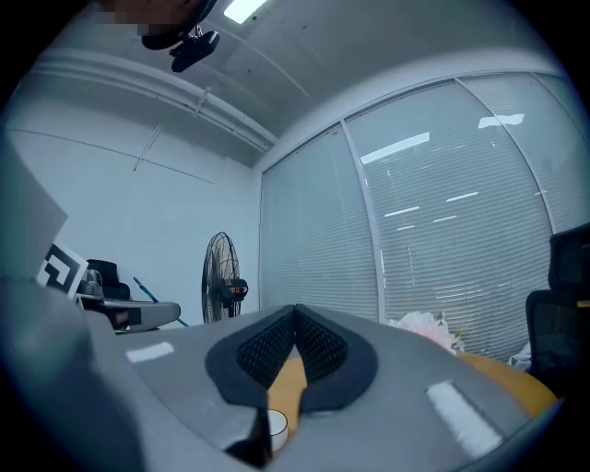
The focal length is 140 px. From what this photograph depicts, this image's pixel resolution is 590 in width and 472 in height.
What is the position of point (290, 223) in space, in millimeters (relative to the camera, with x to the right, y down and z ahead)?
(-33, -111, 1225)

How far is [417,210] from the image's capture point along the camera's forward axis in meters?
0.605

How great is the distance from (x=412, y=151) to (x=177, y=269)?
2022 millimetres

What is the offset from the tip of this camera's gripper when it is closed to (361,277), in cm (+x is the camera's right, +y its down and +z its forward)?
(40.3, 18.8, 65.0)

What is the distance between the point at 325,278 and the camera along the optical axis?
2.989 ft

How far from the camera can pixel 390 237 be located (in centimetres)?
68.7

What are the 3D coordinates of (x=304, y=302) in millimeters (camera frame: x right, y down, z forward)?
(76, 500, 983)

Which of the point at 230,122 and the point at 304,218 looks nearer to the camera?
the point at 304,218

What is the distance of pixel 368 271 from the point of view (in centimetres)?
73.7

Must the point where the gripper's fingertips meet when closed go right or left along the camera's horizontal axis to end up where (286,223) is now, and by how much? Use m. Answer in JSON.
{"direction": "left", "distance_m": 0.069}

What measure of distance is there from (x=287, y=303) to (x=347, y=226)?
780mm

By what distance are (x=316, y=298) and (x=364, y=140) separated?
1.213 meters

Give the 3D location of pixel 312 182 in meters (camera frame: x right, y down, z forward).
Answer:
(0.156, -0.450, 1.131)

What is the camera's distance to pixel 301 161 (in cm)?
126.8

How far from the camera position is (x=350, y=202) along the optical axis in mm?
881

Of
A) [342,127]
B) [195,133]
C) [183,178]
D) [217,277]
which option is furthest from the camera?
[195,133]

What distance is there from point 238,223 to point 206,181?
63.2 centimetres

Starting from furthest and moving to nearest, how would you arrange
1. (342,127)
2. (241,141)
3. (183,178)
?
(241,141)
(183,178)
(342,127)

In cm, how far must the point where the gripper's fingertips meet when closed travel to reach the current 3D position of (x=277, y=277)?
117.7

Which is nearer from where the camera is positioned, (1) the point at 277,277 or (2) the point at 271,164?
(1) the point at 277,277

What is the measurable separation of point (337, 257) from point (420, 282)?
500 millimetres

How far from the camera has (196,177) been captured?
52.33 inches

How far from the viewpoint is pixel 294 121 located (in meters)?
1.472

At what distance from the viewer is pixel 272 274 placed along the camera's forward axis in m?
1.276

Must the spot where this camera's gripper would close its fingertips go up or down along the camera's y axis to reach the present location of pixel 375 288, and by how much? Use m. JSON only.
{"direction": "down", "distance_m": 0.239}

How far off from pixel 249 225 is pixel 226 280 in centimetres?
90.2

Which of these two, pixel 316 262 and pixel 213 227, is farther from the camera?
pixel 213 227
